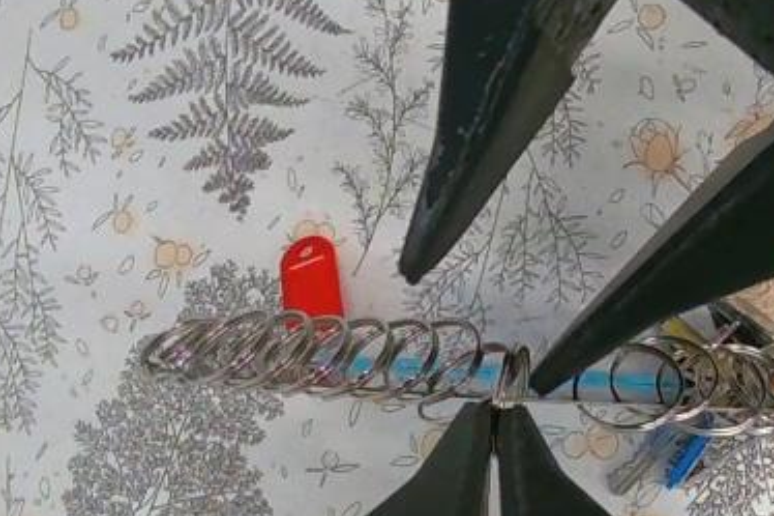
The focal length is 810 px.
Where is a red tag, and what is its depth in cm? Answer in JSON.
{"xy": [309, 272], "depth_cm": 29.8}
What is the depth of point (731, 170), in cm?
11.9
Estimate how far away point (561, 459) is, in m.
0.286
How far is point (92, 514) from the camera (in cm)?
31.9
